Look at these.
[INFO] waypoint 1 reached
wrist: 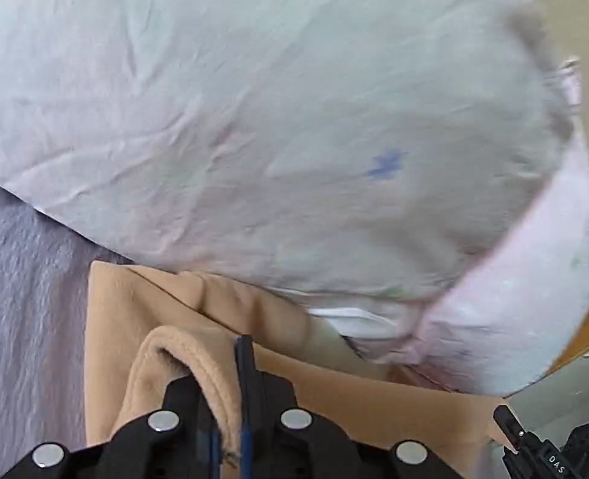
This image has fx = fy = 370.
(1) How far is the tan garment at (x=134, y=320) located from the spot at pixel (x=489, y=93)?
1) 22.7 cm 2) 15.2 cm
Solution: 1) 22.7 cm
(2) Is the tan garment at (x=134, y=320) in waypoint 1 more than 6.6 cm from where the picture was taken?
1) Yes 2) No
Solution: 1) Yes
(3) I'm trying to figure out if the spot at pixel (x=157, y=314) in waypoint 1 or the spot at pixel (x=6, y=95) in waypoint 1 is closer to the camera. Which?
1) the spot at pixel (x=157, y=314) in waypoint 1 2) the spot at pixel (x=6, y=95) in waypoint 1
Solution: 2) the spot at pixel (x=6, y=95) in waypoint 1
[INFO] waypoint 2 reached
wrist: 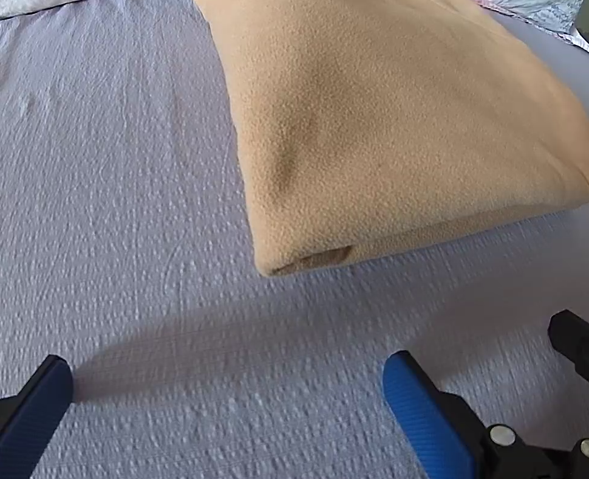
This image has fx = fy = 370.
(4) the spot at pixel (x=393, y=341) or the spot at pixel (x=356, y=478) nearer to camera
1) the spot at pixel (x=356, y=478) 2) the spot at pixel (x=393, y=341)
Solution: 1) the spot at pixel (x=356, y=478)
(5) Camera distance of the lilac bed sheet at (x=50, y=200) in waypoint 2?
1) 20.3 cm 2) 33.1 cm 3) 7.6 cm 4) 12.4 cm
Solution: 4) 12.4 cm
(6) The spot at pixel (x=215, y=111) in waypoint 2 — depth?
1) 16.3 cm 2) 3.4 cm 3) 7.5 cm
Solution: 1) 16.3 cm
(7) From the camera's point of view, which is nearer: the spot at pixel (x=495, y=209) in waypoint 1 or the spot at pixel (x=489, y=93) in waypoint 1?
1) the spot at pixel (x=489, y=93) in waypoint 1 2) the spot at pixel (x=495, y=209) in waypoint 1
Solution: 1) the spot at pixel (x=489, y=93) in waypoint 1
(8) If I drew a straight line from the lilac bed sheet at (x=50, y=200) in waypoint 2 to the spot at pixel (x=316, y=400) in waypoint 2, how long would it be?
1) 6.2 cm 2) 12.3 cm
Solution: 2) 12.3 cm
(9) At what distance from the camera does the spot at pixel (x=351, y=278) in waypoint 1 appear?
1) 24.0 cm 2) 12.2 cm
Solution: 1) 24.0 cm
